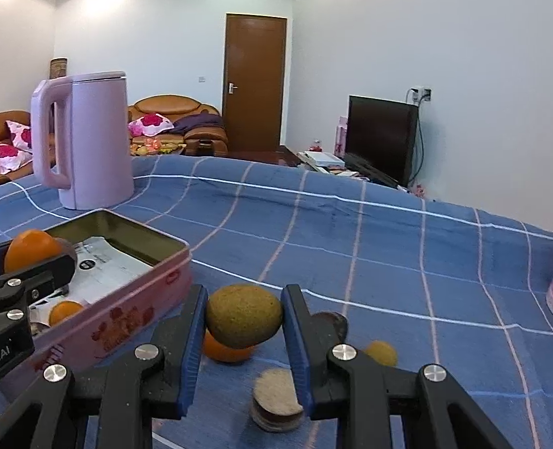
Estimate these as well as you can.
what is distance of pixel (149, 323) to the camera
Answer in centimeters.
approximately 22.6 cm

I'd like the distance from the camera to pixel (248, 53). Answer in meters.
approximately 3.851 m

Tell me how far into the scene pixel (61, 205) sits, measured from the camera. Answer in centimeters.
approximately 41.8 cm

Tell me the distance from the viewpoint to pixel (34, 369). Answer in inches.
approximately 5.2 in

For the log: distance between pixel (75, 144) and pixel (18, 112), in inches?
approximately 129.5 in

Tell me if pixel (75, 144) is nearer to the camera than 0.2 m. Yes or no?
no

